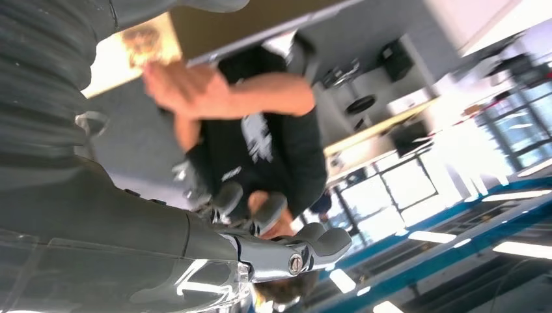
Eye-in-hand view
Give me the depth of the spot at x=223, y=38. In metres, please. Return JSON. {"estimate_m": 0.282}
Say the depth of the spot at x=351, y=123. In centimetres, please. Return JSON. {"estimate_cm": 276.9}
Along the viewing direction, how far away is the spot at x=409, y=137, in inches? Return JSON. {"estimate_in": 113.9}
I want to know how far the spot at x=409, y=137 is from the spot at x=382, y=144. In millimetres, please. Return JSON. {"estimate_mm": 276}
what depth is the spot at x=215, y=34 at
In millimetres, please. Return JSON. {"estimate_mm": 285}
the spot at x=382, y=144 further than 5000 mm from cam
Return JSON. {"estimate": false}
